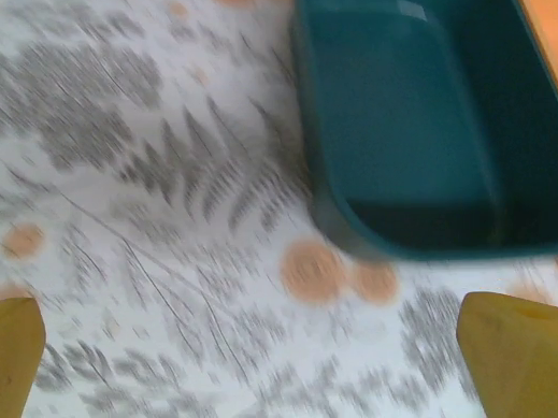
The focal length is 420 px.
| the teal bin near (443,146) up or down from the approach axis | down |
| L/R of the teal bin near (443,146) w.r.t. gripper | right |
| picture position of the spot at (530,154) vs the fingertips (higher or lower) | higher |
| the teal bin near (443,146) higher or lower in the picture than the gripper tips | higher |
